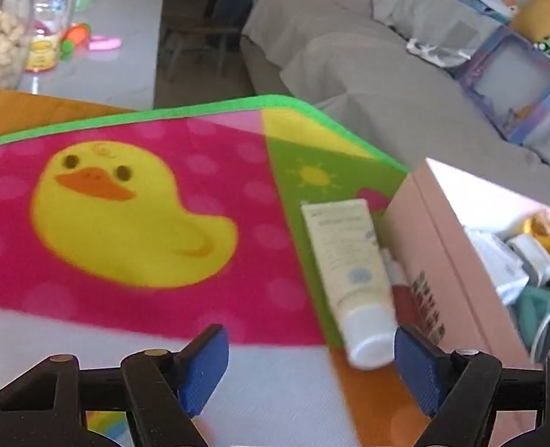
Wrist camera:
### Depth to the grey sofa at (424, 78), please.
about 114.8 cm

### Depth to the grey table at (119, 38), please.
about 76.0 cm

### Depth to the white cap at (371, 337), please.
about 19.5 cm

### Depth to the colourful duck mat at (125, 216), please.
about 23.1 cm

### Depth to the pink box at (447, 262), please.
about 22.4 cm

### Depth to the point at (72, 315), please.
about 17.2 cm

